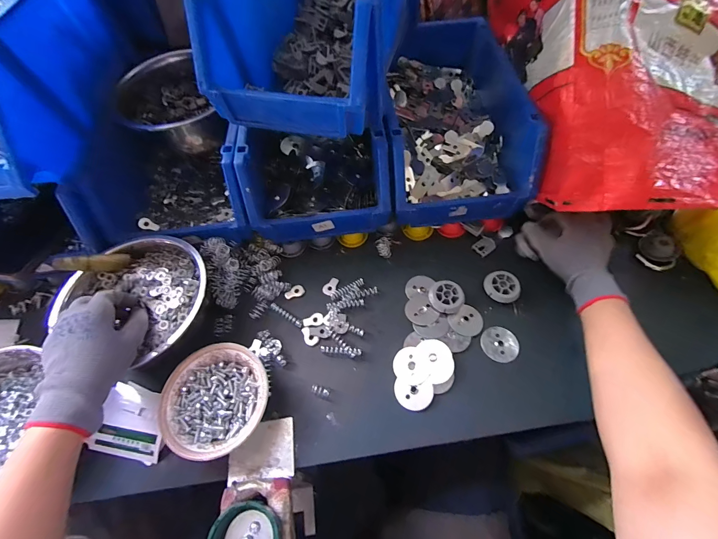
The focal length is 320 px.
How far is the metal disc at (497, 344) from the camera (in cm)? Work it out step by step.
Edges: (480, 344), (519, 344)
True size: about 5.2 cm
Size in the image = 519 - 480 = 39 px
Distance = focal length * true size / size in the image = 320 * 5.2 / 39 = 42.7 cm
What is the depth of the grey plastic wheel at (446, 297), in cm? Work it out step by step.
Edges: (427, 296), (464, 296)
True size: about 5.2 cm
Size in the image = 464 - 427 = 37 px
Distance = focal length * true size / size in the image = 320 * 5.2 / 37 = 45.0 cm
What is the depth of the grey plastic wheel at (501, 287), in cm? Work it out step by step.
Edges: (483, 287), (520, 287)
True size: about 5.3 cm
Size in the image = 520 - 483 = 37 px
Distance = focal length * true size / size in the image = 320 * 5.3 / 37 = 45.8 cm
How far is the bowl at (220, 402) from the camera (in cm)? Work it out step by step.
Edges: (213, 344), (213, 460)
True size: about 14.0 cm
Size in the image = 460 - 344 = 116 px
Distance = focal length * true size / size in the image = 320 * 14.0 / 116 = 38.6 cm
